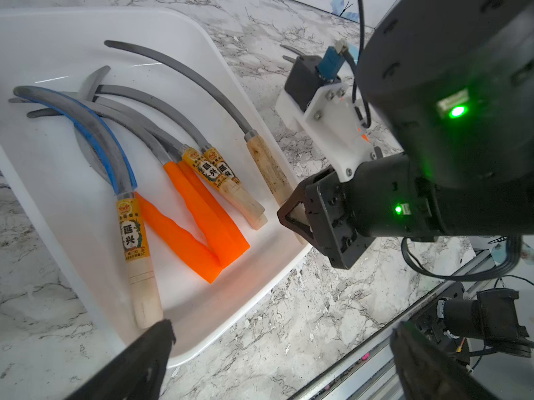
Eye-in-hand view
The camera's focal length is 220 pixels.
What's the horizontal offset of the white tray near (42, 47) from the tool tip in this view?
Options: right 25.8 cm | left 25.8 cm
Answer: left 25.8 cm
How far to the side of the end effector does the yellow label near (131, 222) lie?
Options: right 15.8 cm | left 15.8 cm
Answer: left 15.8 cm
How far ahead, along the approach direction, is the yellow label near (131, 222) from the gripper fingers?
Options: 14.6 cm | 3.6 cm | 1.8 cm | 7.3 cm
Answer: 14.6 cm
Where does the white tray near (42, 47) lie vertically with respect to the gripper's line of approach, according to the wrist camera?
Options: down 12.0 cm | up 12.0 cm
Answer: up 12.0 cm
